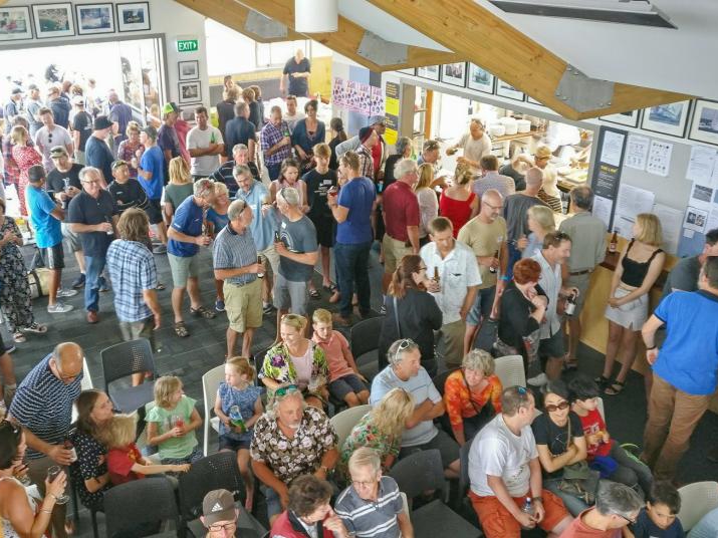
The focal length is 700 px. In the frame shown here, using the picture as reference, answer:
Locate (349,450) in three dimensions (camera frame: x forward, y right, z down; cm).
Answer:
(425, -5, 110)

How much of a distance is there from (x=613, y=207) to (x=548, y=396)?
10.3 ft

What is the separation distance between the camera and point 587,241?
624 centimetres

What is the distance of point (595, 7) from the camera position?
11.3 ft

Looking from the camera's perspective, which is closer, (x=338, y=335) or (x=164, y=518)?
(x=164, y=518)

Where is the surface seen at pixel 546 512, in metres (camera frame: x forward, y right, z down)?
(4.27, 1.14, 1.48)

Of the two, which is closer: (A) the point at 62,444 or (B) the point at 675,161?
(A) the point at 62,444

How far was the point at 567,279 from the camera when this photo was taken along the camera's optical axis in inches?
247

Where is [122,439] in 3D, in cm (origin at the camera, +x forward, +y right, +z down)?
(402, -136, 98)

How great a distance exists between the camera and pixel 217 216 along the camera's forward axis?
6.95m

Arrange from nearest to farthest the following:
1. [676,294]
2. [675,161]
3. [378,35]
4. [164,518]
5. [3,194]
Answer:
[164,518] → [676,294] → [675,161] → [378,35] → [3,194]

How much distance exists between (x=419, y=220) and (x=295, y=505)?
3956 mm

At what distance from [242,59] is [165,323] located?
408 inches

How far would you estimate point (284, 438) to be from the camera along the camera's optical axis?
4.12 m

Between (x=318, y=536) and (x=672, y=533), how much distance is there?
1890 millimetres

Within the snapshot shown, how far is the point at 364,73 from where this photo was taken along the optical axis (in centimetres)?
1027

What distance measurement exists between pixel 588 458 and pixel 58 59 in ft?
51.2

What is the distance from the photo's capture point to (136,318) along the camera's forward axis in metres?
5.87

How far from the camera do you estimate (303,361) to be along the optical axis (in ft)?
16.2

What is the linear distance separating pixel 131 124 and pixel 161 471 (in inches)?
243

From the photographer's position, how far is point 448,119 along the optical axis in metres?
10.8

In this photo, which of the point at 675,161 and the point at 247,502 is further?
the point at 675,161

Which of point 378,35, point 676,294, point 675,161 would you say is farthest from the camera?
point 378,35
